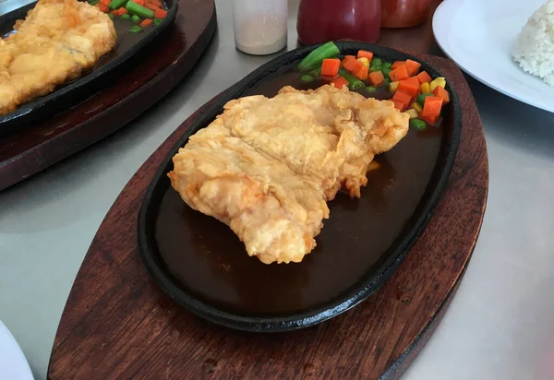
Which object, the fried chicken fillet at <284, 164> or the green bean at <319, 56>, has more distance to the camera? the green bean
I want to know how far the surface at <3, 305> is from the camera. Report lengths in cm. approx. 49.8 centimetres
What's the depth of the oval cast iron sizzling plate at <340, 241> in this frame, in cm? approx. 46.4 centimetres
